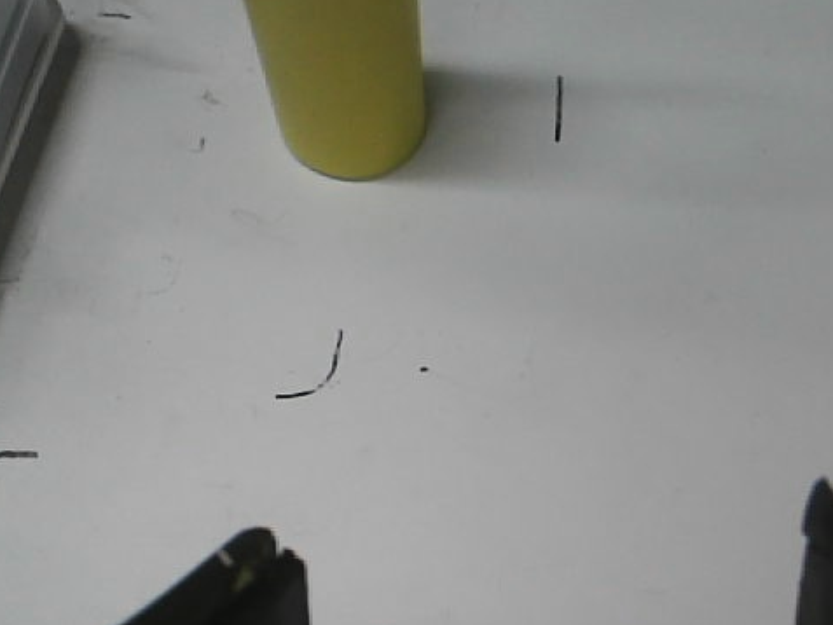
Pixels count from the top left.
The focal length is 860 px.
The cup is to the right of the end effector, true?
no
In the approach direction, what's the distance between the fingertips and the cup?
about 21.1 cm
